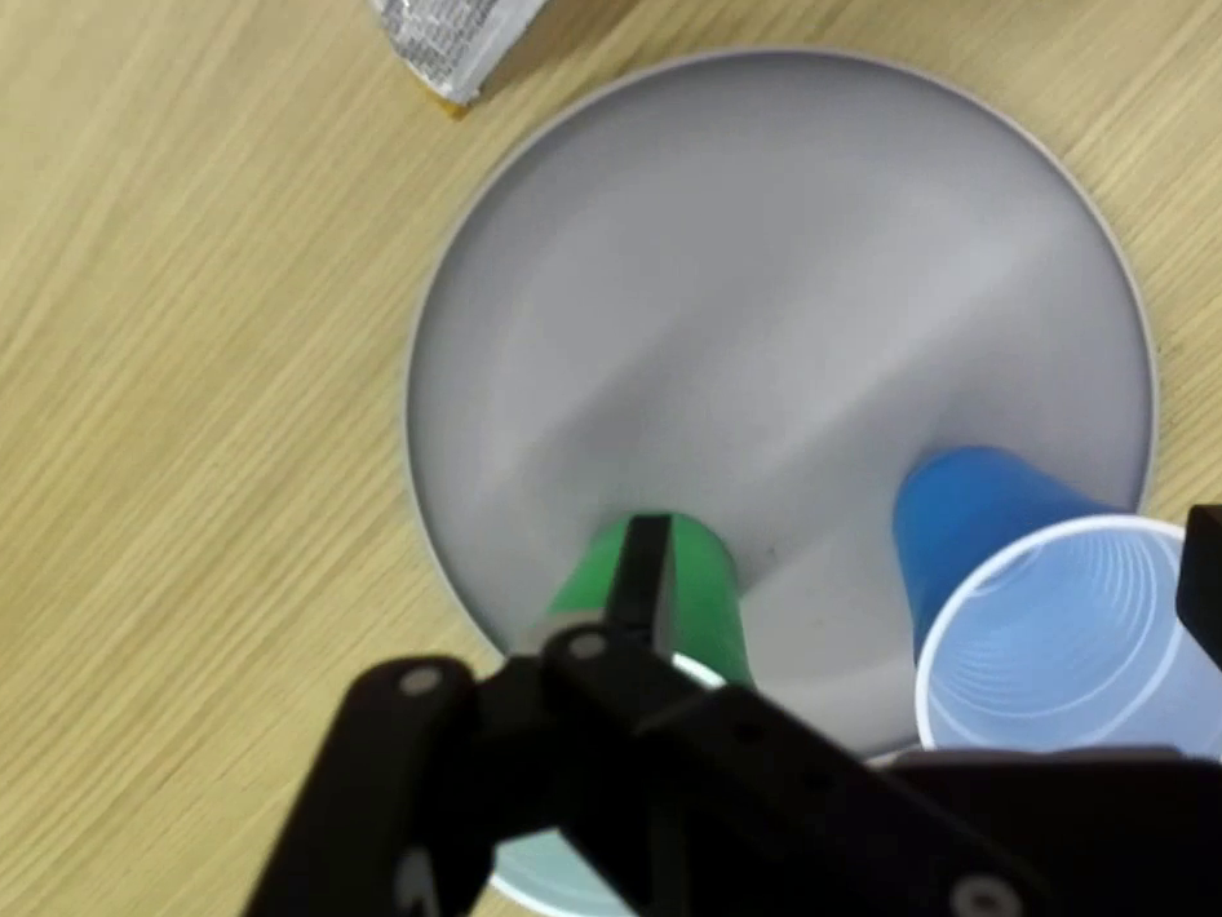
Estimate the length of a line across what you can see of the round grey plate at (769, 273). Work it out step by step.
Physical span ≈ 26.2 cm
Edge pixels: (433, 283), (1146, 486)
Apparent span = √((1146 - 433)² + (486 - 283)²) = 741 px
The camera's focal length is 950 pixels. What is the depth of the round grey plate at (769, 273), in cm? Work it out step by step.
Depth = focal length · physical span / apparent span = 950 · 26.2 / 741 = 33.6 cm
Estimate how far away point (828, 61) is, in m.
0.30
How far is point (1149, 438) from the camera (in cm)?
33.9
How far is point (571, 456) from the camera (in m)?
0.34
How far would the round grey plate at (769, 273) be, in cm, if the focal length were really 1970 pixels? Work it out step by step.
Depth = focal length · physical span / apparent span = 1970 · 26.2 / 741 = 69.7 cm
